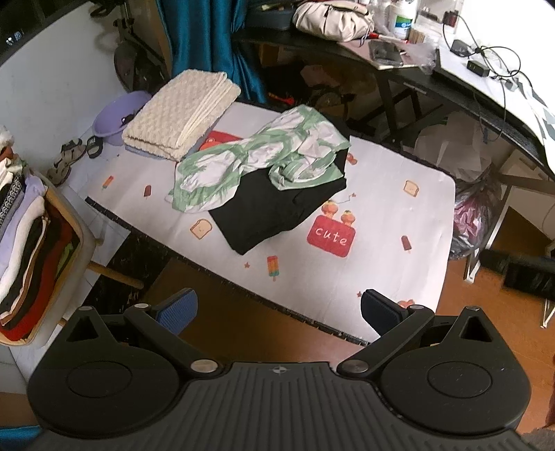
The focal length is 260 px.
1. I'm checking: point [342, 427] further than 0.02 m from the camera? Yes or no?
Yes
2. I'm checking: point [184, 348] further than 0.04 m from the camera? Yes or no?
Yes
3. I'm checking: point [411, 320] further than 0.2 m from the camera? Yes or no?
No
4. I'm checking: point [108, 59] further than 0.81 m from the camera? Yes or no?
Yes
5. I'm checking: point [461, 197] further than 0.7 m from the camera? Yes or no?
Yes
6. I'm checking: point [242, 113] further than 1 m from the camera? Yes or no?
No
